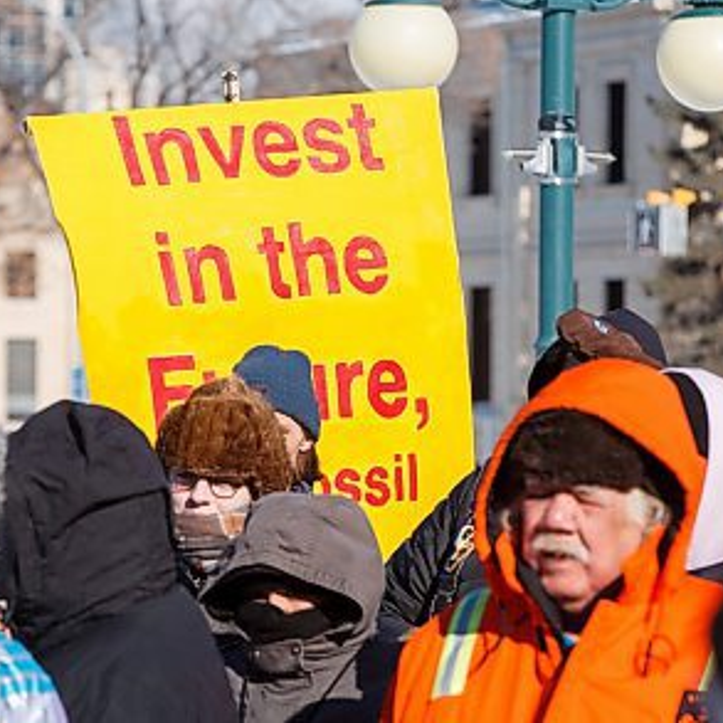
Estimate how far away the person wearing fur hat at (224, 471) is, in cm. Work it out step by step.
Edge pixels: (231, 376), (197, 592)
Actual span ≈ 38.2 cm
Span in the image = √((231 − 197)² + (592 − 376)²) = 219 px
Focal length ≈ 5730 px
Depth = focal length × actual span ÷ span in the image = 5730 × 38.2 ÷ 219 = 999.5 cm
